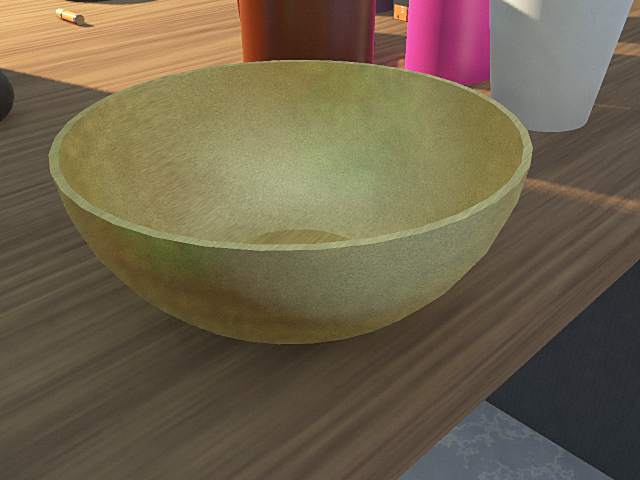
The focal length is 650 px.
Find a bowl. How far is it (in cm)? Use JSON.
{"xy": [291, 188], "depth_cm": 32.2}
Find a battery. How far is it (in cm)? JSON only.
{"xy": [70, 16], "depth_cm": 66.6}
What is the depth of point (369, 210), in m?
0.310
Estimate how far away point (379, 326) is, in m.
0.216
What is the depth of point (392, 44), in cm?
60.0
